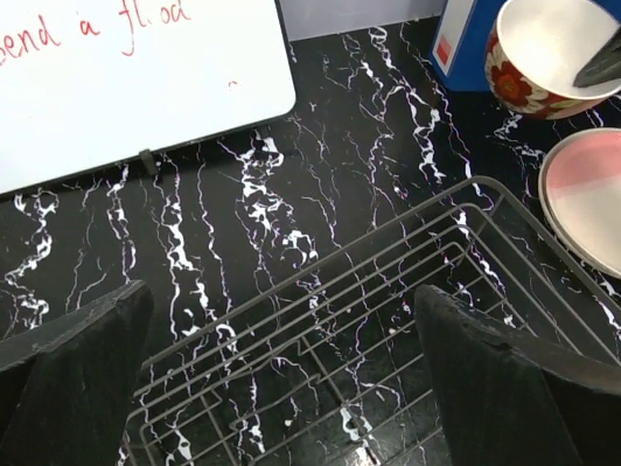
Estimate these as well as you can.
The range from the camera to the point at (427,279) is 49.2 cm.
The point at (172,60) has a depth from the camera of 49.7 cm.
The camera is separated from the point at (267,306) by 47.4 cm.
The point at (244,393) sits 43.2 cm from the camera.
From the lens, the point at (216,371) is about 44.0 cm away.
